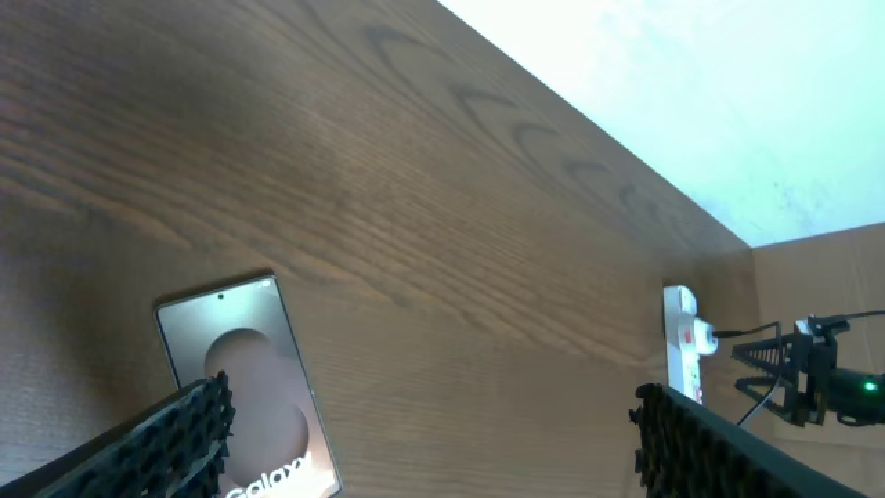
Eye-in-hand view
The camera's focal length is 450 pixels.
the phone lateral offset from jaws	Left: 0.15 m.
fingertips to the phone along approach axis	0.18 m.
